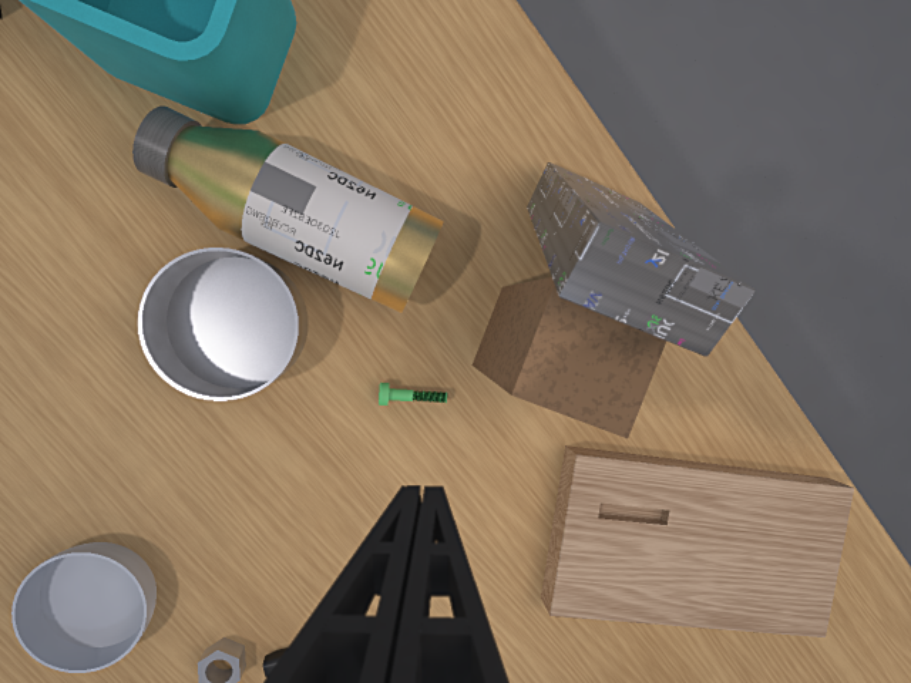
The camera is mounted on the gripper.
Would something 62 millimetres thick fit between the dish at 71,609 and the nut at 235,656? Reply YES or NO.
NO
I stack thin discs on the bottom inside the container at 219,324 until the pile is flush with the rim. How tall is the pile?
about 23 millimetres
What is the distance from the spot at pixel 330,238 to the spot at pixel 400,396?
about 85 millimetres
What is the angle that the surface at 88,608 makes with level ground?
about 0°
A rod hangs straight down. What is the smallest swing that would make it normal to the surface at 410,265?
about 8°
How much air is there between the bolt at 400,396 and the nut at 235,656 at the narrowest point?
about 141 millimetres
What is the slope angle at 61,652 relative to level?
about 82°
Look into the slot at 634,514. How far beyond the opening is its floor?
about 7 millimetres
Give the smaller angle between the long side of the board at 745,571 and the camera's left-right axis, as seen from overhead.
about 9°
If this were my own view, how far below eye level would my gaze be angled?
about 82°
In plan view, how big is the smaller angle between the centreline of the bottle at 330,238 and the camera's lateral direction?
about 25°
